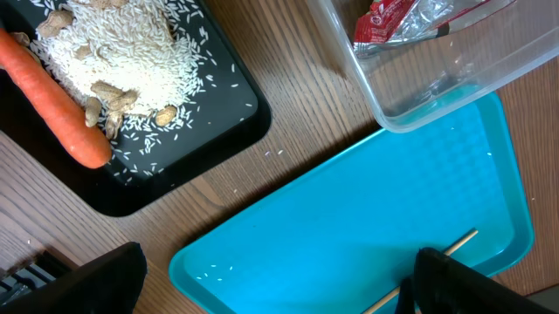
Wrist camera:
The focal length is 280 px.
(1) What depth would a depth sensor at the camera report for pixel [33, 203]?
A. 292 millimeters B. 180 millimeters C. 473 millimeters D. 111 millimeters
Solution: A
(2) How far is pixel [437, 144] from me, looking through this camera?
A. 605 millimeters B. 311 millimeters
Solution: B
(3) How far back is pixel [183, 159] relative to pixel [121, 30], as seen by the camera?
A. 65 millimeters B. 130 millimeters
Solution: A
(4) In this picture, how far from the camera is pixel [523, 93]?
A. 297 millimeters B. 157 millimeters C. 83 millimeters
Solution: A
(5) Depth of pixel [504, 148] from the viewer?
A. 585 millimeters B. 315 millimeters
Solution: B
